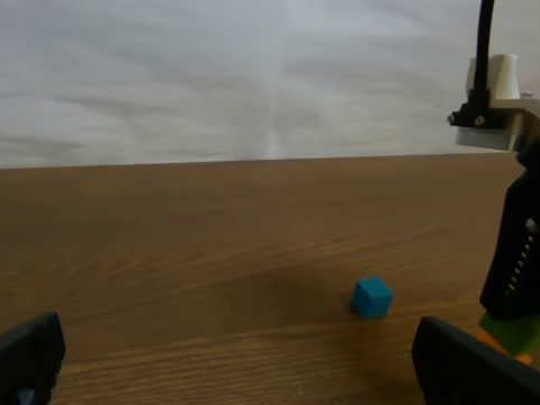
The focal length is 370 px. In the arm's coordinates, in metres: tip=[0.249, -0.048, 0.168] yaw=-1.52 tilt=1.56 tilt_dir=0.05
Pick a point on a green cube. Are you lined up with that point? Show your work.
Green cube: at (527, 330)
Going straight down, the gripper lands: below the image
Gap right in the image ≈ 0.168 m
Gap up in the image ≈ 0.091 m
Image right, in the arm's axes = (cos(yaw), sin(yaw)) = (cos(-1.52), sin(-1.52)) = (0.051, -0.999)
Image up, in the arm's axes = (-sin(yaw), cos(yaw)) = (0.999, 0.051)
Move = gap right · image right + gap up · image up = 0.168 · (0.051, -0.999) + 0.091 · (0.999, 0.051) = (0.099, -0.163) m
Target = tip + move = (0.249, -0.048) + (0.099, -0.163) = (0.348, -0.211) m
Distance to move = √(0.099² + (-0.163)²) = 0.191 m
Lined up (within 0.02 m)? 0.191 ≥ 0.02, so no
